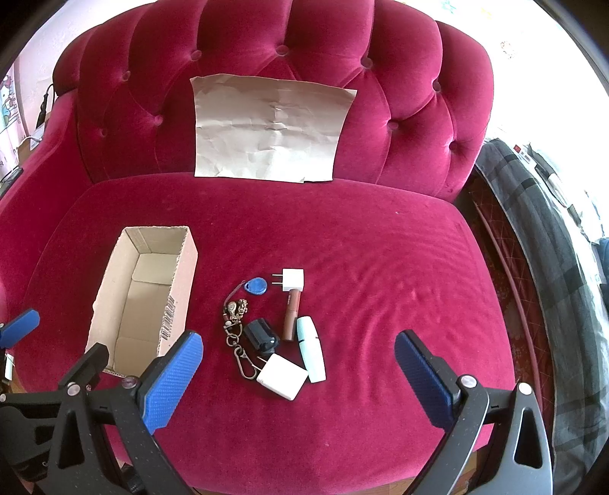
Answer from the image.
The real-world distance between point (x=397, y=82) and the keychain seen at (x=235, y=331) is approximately 0.557 m.
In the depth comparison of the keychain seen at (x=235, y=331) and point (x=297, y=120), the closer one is the keychain seen at (x=235, y=331).
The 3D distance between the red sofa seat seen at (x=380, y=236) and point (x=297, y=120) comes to 0.282 m.
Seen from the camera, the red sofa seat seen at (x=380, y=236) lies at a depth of 0.419 m.
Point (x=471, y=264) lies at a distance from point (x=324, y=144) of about 0.417 m.
